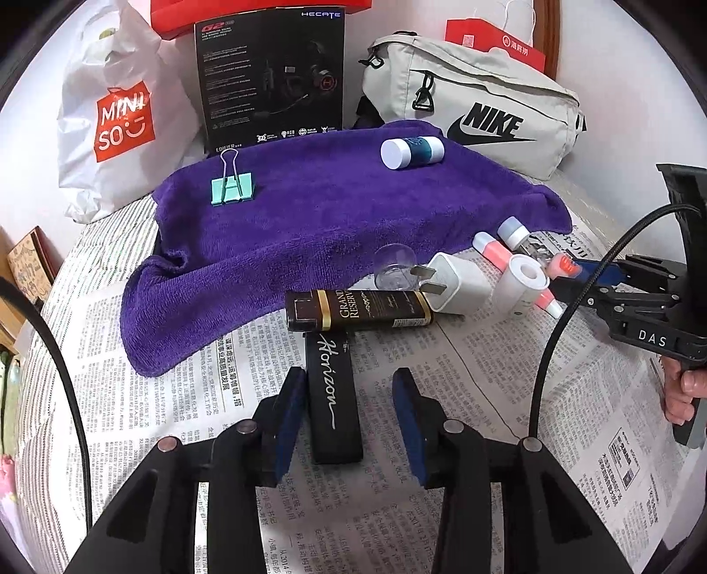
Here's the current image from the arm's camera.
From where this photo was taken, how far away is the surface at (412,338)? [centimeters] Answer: 14.2 cm
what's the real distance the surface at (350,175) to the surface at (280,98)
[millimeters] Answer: 193 mm
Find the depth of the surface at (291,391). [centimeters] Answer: 10.1 cm
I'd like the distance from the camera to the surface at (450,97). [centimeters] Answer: 27.6 cm
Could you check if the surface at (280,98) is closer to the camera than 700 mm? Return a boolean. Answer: true
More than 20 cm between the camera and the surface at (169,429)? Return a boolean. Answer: false
